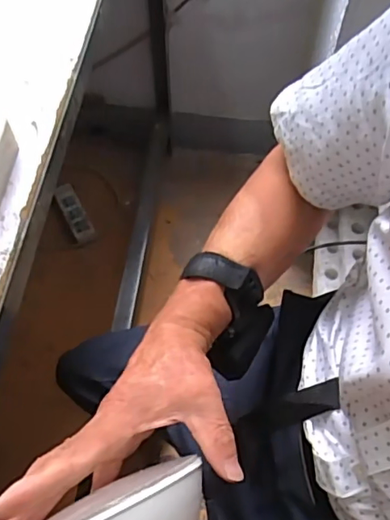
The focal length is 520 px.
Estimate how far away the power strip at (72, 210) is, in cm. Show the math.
Endpoints: (60, 185), (88, 242)
Real span ≈ 16.3 cm
Span in the image = √((88 − 60)² + (242 − 185)²) = 64 px
Distance = focal length × real span / span in the image = 520 × 16.3 / 64 = 132.4 cm
